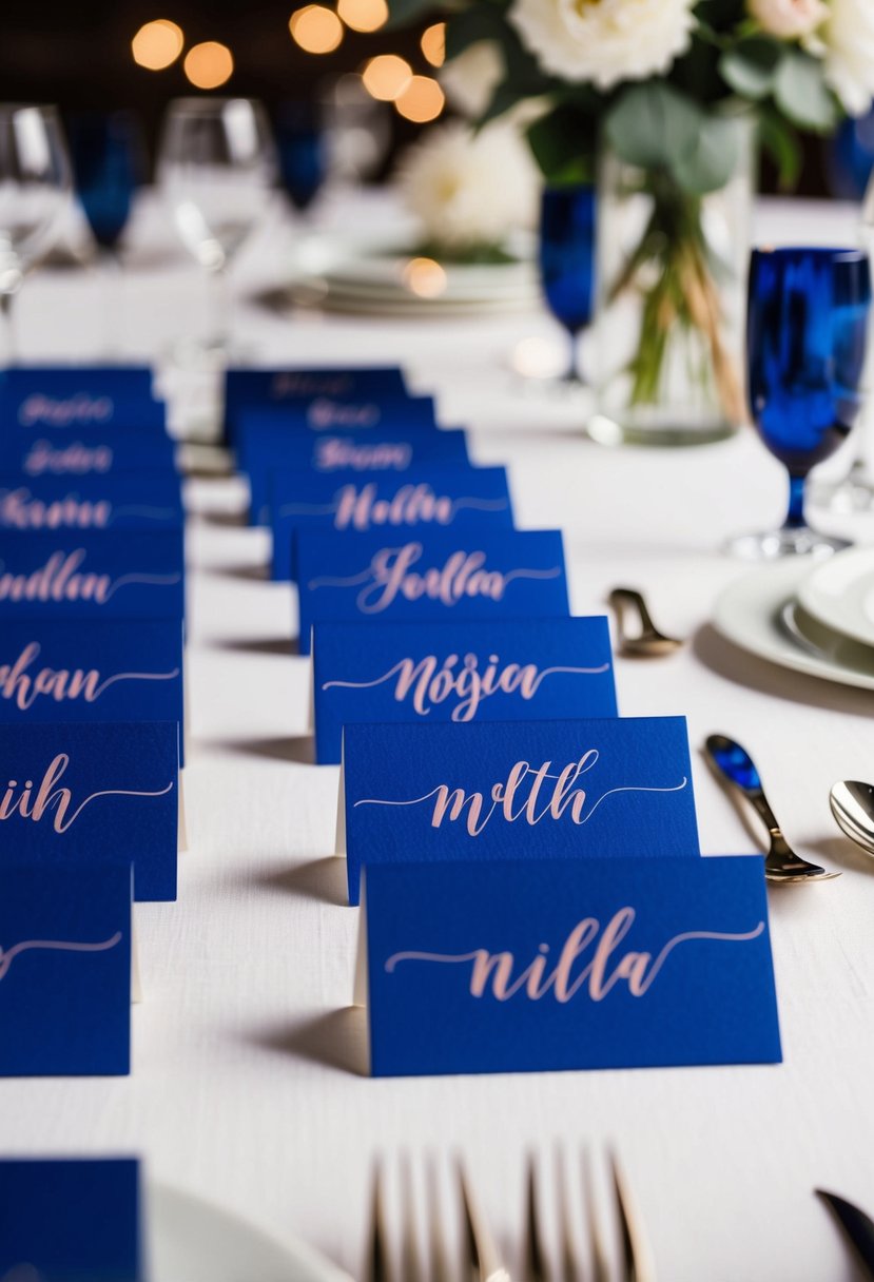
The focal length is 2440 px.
The camera's distance to the silverware near (x=754, y=794) comes out to 0.799 meters.
The camera's distance to the cobalt blue wine goblet near (x=804, y=371) comes out to 0.987 meters.
The camera's distance to pixel (x=324, y=1032) comes out to 0.695 meters.
The camera's distance to the glass vase near (x=671, y=303) comes out to 1.195 meters.
The camera's distance to the white rose near (x=469, y=183) comes out to 1.525 meters.
The camera's distance to pixel (x=832, y=1009) comes out to 0.704 meters.
The camera sees pixel (x=655, y=415) at a depth of 1.223 meters.
